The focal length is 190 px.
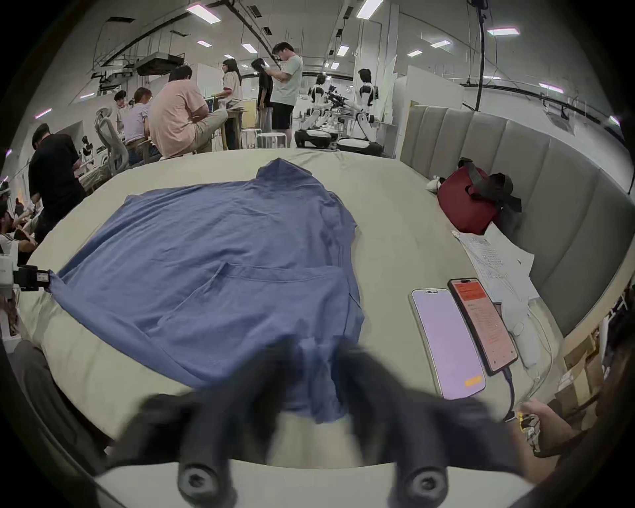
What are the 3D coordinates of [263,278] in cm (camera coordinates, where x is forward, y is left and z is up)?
(23.6, 7.0, -3.2)

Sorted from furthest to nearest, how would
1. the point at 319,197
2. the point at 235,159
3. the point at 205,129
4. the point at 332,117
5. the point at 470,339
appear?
the point at 332,117 → the point at 205,129 → the point at 235,159 → the point at 319,197 → the point at 470,339

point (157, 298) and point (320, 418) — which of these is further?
point (157, 298)

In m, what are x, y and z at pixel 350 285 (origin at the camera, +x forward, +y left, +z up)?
(0.240, -0.043, -0.041)

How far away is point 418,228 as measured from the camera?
371 mm

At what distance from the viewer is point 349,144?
2.49 metres

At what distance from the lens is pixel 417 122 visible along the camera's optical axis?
0.69 meters

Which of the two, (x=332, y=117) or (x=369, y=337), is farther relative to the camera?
(x=332, y=117)

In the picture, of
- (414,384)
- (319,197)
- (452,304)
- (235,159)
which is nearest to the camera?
(414,384)

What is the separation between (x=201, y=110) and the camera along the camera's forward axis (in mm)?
1013

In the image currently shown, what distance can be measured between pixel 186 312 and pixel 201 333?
3.9 cm

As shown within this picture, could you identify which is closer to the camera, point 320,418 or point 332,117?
point 320,418

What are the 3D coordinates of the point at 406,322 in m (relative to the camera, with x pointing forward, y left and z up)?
(0.203, -0.108, -0.083)

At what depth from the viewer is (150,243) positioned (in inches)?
10.12

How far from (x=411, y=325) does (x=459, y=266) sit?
7.26 inches

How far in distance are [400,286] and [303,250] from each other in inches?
5.92

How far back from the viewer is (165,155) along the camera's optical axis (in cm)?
100.4

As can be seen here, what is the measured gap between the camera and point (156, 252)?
24.2 cm

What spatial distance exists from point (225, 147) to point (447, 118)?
195.4 cm

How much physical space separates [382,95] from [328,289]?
348.7cm

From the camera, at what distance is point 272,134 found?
1.70m

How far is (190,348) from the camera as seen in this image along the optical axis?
5.96 inches

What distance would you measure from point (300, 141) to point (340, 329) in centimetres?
377.7
